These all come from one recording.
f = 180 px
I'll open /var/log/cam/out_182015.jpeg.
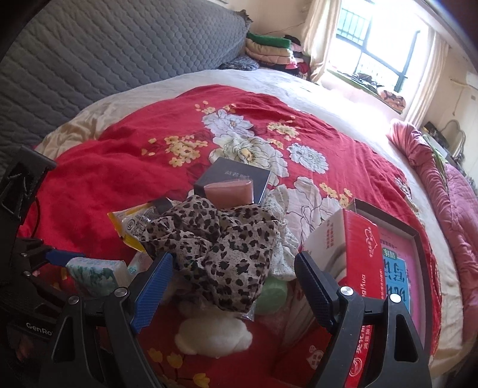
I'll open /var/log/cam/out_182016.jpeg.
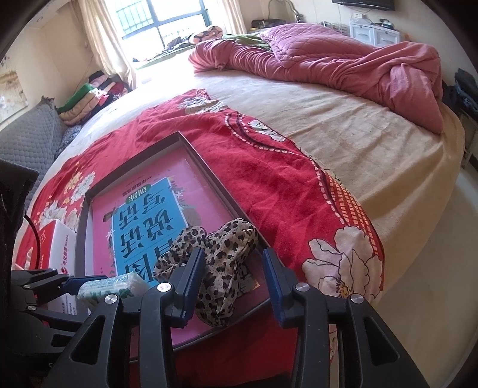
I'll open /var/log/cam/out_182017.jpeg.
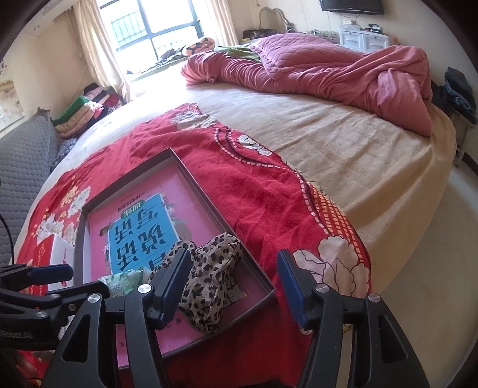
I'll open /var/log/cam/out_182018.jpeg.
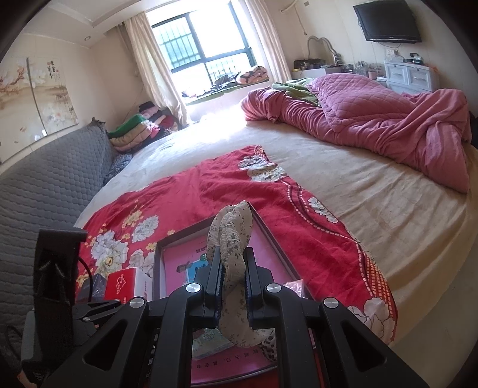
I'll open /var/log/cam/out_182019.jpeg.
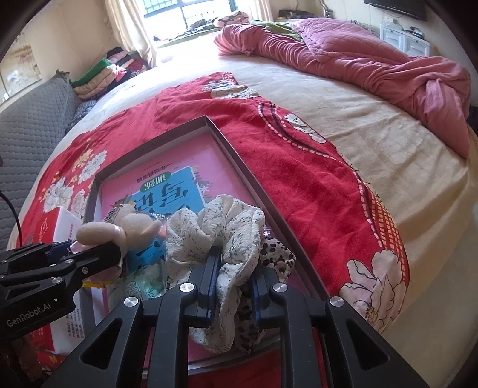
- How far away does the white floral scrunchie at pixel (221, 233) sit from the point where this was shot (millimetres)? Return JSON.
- {"result_mm": 114}
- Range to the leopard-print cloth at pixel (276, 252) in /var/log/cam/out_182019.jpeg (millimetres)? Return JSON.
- {"result_mm": 118}
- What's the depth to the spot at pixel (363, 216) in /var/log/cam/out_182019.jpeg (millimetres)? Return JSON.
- {"result_mm": 150}
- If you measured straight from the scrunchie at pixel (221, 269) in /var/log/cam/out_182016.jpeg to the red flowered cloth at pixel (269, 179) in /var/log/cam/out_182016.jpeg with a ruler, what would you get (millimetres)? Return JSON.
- {"result_mm": 132}
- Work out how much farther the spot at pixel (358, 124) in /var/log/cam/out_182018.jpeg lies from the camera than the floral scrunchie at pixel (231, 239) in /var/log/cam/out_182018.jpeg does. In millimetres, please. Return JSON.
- {"result_mm": 357}
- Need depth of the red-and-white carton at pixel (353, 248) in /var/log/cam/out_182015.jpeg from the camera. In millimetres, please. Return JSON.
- {"result_mm": 141}
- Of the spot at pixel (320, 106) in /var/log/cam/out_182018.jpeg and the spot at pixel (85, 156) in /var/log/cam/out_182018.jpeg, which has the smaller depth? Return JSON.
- {"result": "spot at pixel (320, 106) in /var/log/cam/out_182018.jpeg"}
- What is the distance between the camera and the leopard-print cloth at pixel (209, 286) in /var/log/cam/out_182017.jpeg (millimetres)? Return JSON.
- {"result_mm": 125}
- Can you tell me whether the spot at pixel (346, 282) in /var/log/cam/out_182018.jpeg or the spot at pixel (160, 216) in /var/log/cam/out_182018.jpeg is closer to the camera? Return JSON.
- {"result": "spot at pixel (346, 282) in /var/log/cam/out_182018.jpeg"}
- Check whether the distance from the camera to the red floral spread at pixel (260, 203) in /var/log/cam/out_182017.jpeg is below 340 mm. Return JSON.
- {"result": true}
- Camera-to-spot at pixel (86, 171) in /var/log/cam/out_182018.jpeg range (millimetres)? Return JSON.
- {"result_mm": 1096}
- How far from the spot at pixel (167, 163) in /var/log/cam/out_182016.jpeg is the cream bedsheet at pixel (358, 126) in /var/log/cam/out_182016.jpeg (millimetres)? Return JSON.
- {"result_mm": 350}
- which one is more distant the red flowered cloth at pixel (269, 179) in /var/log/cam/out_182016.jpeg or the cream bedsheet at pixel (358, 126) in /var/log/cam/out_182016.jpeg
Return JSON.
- {"result": "cream bedsheet"}
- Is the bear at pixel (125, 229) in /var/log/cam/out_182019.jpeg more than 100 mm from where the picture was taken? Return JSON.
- {"result": true}
